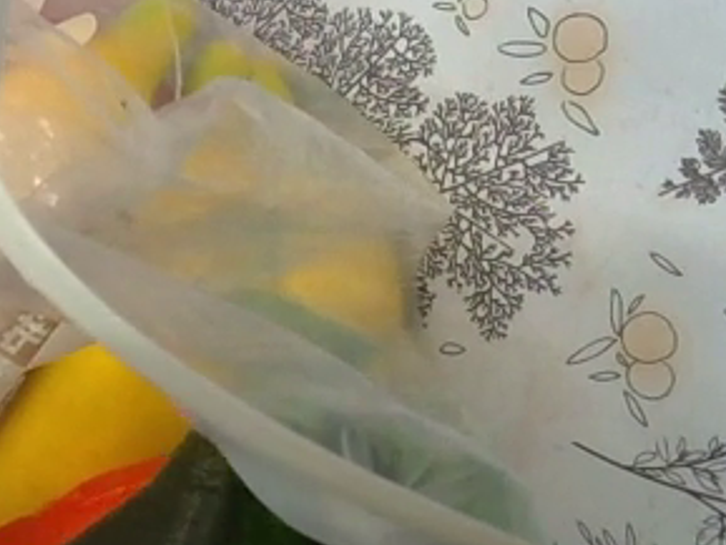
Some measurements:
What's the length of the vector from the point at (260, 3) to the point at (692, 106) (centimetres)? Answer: 10.7
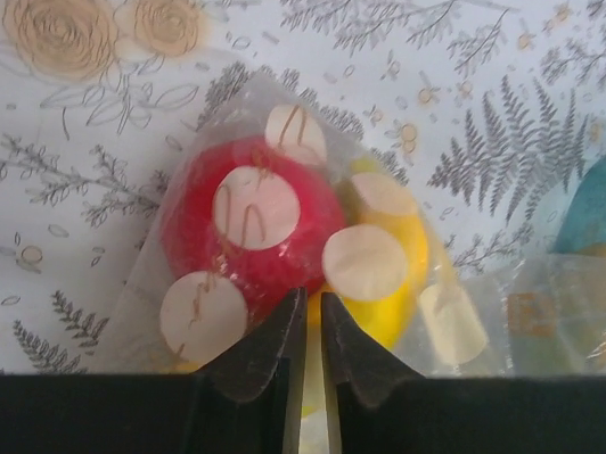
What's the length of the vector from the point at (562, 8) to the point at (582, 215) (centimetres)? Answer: 14.5
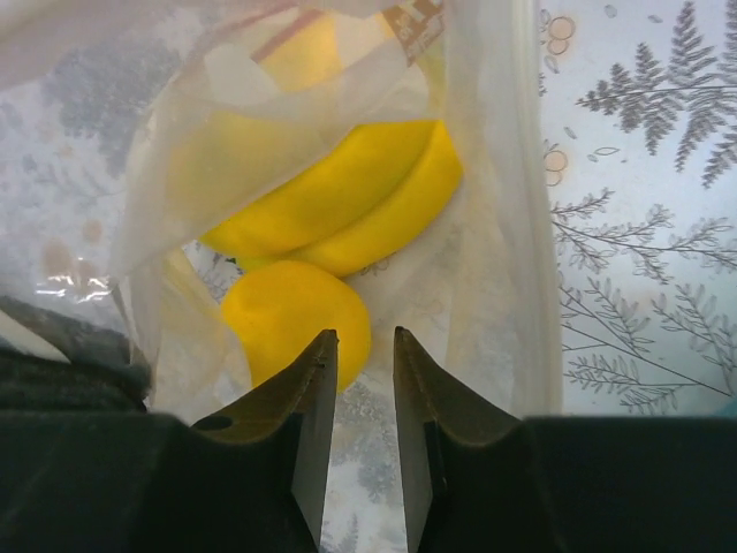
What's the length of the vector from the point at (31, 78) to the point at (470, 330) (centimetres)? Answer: 39.6
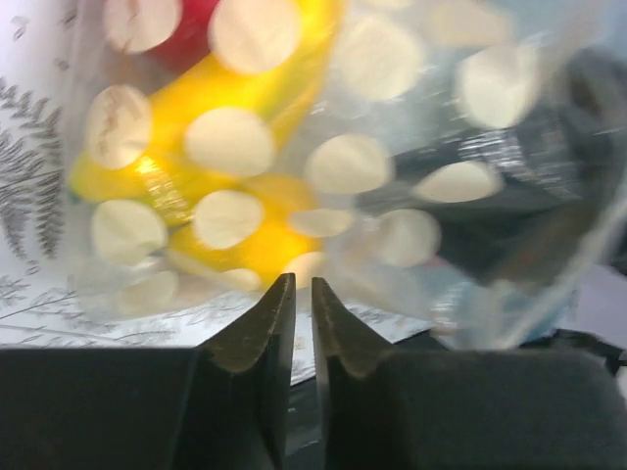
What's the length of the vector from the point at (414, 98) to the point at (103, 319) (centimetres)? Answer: 20.0
